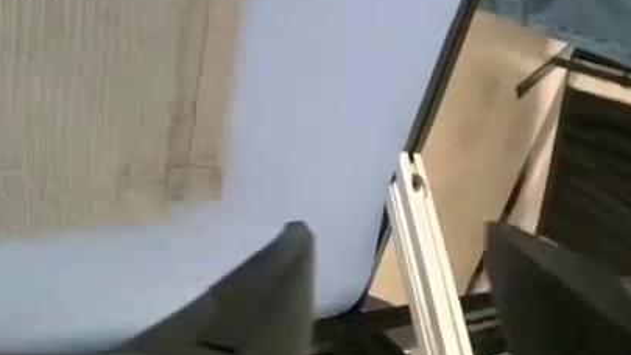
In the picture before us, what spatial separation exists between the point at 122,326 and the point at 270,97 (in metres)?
0.114

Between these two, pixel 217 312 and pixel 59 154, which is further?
pixel 59 154

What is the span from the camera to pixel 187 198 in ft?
0.693

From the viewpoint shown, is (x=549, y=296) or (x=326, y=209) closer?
(x=549, y=296)

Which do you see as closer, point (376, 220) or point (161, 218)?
point (161, 218)

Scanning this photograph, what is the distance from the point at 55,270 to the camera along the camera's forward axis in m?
0.192

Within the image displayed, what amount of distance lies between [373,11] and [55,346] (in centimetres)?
19.0

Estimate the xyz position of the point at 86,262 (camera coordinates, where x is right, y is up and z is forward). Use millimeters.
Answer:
(-86, -32, 197)

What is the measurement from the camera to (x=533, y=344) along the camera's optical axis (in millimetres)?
80

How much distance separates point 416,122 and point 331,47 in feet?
0.246

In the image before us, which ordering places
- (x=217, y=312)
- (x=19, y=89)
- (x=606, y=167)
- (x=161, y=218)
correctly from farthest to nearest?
(x=606, y=167) > (x=161, y=218) > (x=19, y=89) > (x=217, y=312)

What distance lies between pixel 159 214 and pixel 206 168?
0.084 feet

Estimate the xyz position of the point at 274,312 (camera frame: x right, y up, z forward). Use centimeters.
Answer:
(-0.6, -1.9, 7.4)

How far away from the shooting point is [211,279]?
9.22 inches

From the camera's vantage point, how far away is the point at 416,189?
0.877 ft

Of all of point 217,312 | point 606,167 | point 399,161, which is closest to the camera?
point 217,312

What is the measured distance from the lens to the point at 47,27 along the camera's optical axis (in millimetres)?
156

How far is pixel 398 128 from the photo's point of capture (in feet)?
0.867

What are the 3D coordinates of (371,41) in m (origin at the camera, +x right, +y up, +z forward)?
(0.026, 0.062, 0.228)

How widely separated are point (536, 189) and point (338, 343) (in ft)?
5.107

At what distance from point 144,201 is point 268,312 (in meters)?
0.143

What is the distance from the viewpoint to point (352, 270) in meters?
0.291

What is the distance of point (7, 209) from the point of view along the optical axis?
0.174 metres
